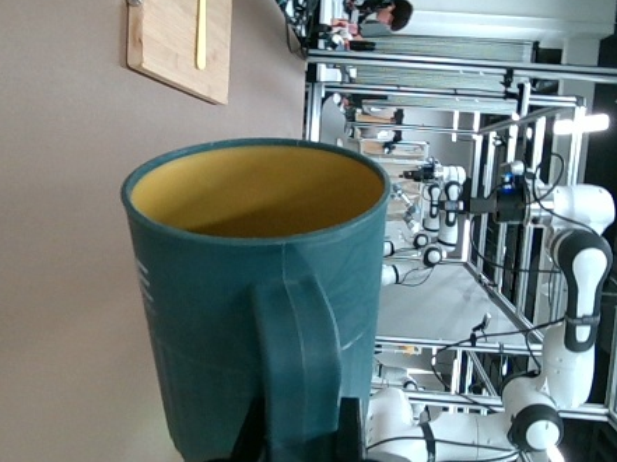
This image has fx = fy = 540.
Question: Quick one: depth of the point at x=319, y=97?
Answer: About 2292 millimeters

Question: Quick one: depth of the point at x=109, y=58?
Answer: About 539 millimeters

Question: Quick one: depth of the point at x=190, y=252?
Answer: About 134 millimeters

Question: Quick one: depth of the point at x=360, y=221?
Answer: About 140 millimeters

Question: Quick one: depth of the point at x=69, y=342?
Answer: About 506 millimeters

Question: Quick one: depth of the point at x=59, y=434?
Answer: About 499 millimeters

